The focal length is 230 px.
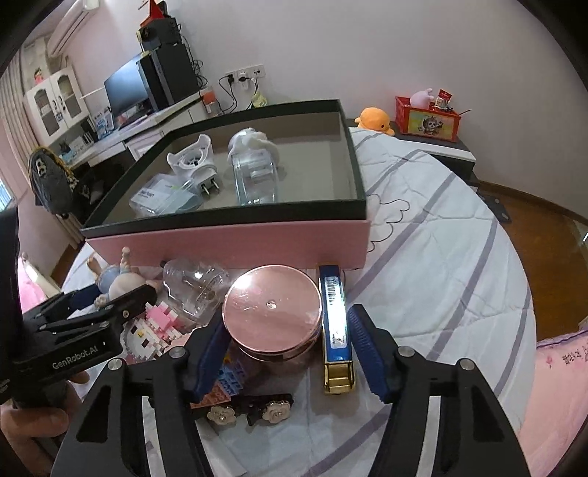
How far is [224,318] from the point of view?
0.10 meters

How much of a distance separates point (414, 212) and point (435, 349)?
0.395ft

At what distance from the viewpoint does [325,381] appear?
0.10m

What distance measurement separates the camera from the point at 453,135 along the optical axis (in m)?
0.82

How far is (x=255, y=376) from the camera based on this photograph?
12.0cm

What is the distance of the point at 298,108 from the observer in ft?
0.90

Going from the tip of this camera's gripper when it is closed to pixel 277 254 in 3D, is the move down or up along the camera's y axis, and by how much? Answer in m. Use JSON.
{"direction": "up", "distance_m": 0.034}

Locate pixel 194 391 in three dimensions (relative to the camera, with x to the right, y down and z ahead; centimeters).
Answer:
(-3.1, 4.6, 6.0)

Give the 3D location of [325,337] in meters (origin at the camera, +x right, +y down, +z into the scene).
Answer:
(0.018, 0.044, 0.109)

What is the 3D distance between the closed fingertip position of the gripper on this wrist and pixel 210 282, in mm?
67

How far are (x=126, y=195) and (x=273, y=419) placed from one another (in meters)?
0.30

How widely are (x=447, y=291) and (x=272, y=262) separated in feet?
0.42

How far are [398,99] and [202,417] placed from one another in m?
1.33

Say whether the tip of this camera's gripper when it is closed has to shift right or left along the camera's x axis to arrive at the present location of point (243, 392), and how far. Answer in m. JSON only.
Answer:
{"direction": "left", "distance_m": 0.029}

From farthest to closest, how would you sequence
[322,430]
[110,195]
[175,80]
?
[175,80], [110,195], [322,430]

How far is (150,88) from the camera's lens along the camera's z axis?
80.9 centimetres

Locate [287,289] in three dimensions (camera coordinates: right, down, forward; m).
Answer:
(-0.001, 0.018, 0.105)

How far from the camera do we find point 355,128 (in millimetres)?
313

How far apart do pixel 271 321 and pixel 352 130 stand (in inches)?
12.63

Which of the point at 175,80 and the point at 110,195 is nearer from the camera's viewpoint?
the point at 110,195

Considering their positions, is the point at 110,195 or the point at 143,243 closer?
the point at 143,243

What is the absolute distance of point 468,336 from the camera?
0.345 feet

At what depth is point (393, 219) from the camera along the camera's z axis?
17.8 cm

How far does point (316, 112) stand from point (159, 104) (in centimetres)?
116.4

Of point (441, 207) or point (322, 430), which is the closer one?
point (322, 430)

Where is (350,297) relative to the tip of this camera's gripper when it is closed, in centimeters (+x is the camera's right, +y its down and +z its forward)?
(3.8, -0.6, 1.4)

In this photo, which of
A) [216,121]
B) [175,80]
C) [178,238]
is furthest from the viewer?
[175,80]
